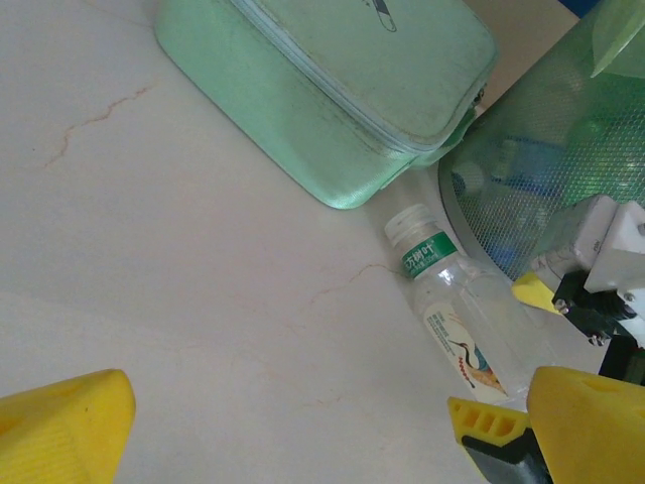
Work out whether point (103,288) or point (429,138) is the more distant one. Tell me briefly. Comparing point (429,138) and point (103,288), the more distant object is point (429,138).
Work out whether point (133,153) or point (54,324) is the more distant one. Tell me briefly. Comparing point (54,324) and point (133,153), the more distant object is point (133,153).
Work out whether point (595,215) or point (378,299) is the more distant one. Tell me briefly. Comparing point (378,299) and point (595,215), the more distant object is point (378,299).
